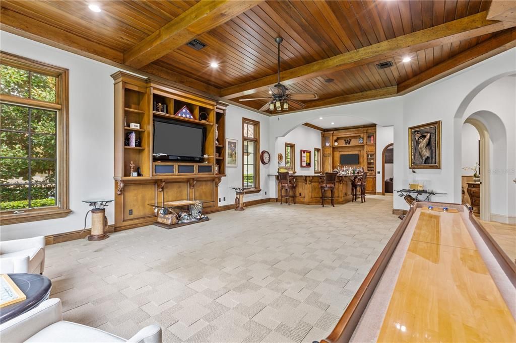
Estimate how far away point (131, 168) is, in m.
4.812
